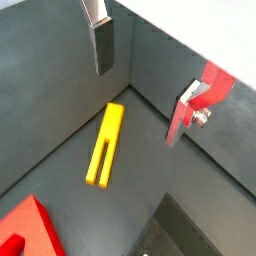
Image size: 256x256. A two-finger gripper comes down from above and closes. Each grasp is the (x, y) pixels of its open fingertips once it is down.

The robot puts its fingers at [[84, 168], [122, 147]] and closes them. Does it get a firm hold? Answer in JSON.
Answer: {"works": true}

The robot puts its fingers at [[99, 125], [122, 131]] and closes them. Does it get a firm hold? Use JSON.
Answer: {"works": true}

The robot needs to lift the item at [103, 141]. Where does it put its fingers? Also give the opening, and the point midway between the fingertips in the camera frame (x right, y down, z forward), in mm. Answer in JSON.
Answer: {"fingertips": [[94, 138], [122, 145]], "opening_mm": 62, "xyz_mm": [-37, 21, 336]}

